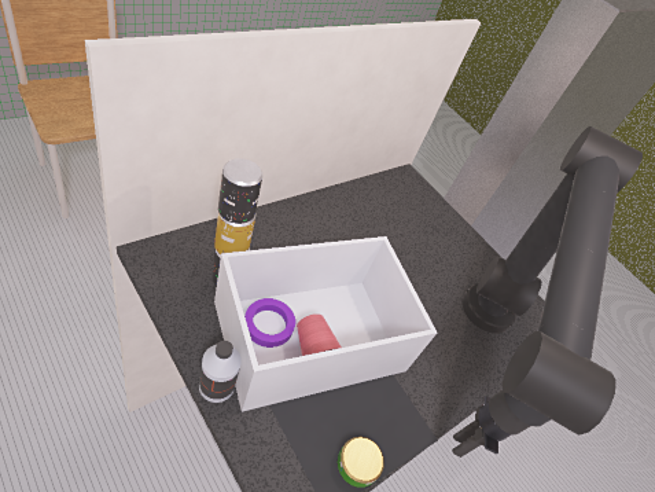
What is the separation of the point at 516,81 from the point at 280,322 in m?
1.052

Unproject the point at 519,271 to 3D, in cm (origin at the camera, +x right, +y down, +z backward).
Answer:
(45.4, 6.0, -113.4)

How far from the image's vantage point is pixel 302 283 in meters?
1.136

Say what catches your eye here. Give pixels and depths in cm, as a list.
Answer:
- bottle (219, 371): 86.1 cm
- can (360, 462): 89.9 cm
- cup (316, 336): 99.8 cm

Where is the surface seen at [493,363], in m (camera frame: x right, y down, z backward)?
(0.406, 0.287, -1.173)

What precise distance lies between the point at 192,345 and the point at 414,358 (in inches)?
18.46

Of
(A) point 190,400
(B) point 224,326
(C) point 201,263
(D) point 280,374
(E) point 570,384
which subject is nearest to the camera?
(E) point 570,384

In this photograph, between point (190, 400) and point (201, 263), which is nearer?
point (201, 263)

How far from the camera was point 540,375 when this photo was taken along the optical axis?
676 mm

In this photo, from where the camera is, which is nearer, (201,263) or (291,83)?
(291,83)

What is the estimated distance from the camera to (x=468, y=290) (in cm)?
126.6

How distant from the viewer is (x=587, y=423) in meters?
0.672

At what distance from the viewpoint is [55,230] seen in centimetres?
223.1

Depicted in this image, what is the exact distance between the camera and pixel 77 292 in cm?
205.9

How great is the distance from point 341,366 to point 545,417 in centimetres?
37.3

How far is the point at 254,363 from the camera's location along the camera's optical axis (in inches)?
32.63

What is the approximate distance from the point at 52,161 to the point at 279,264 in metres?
1.485

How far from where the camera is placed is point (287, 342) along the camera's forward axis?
1.063m
